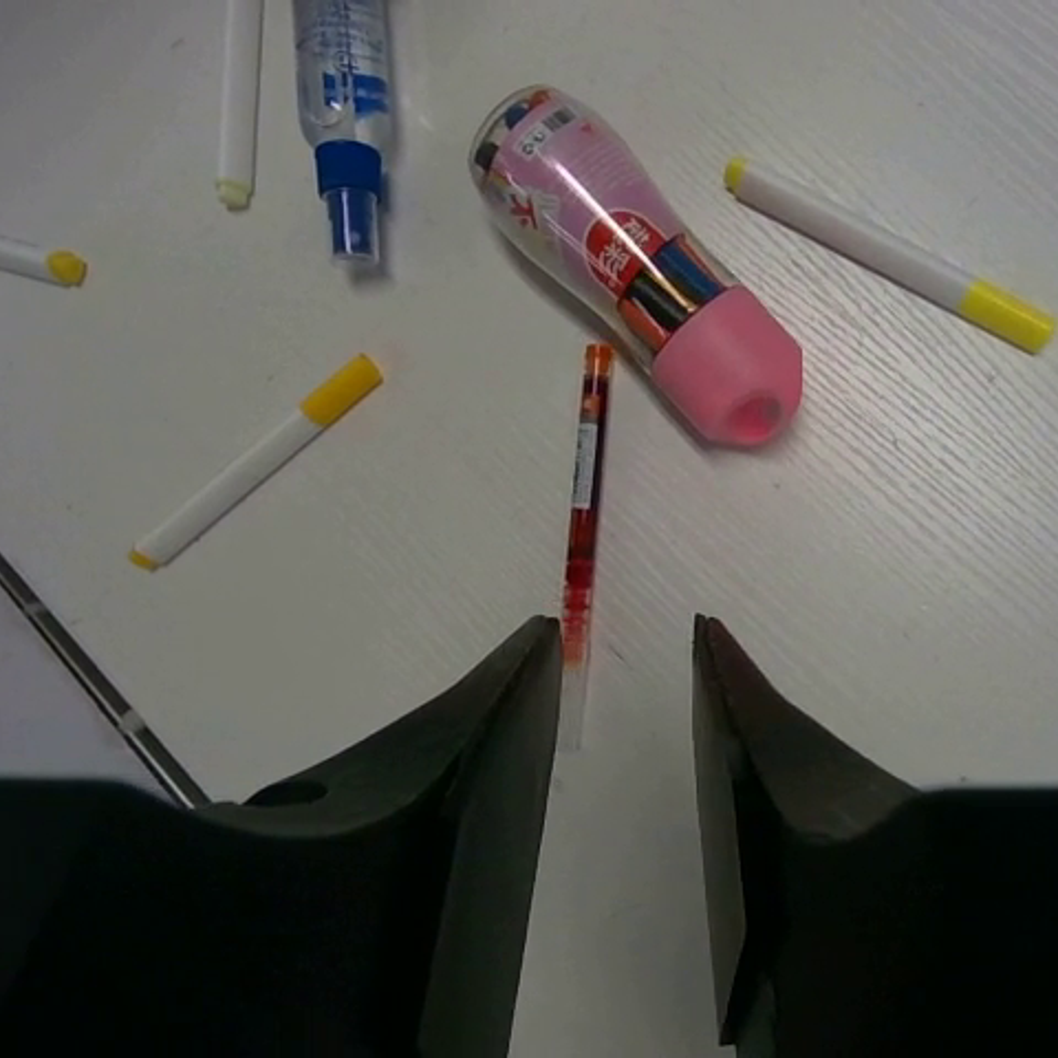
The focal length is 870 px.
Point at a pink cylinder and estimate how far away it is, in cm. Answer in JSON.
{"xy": [651, 274], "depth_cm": 26.5}
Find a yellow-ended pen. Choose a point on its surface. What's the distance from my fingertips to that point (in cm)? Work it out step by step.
Where the fingertips would meet: at (625, 638), depth: about 14.9 cm
Yellow-ended pen: at (893, 254), depth: about 28.8 cm
Ahead = object depth - fingertip depth = 28.8 - 14.9 = 13.9 cm
Right of the fingertips: about 8.4 cm
Down from the fingertips: about -11.3 cm
Straight-line distance = sqrt(ahead^2 + right^2 + down^2) = sqrt(13.9^2 + 8.4^2 + (-11.3)^2) = 19.8 cm
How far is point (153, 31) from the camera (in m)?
0.35
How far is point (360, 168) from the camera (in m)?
0.30
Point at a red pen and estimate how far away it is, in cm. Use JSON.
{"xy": [589, 499], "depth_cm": 30.3}
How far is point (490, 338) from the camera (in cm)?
31.7
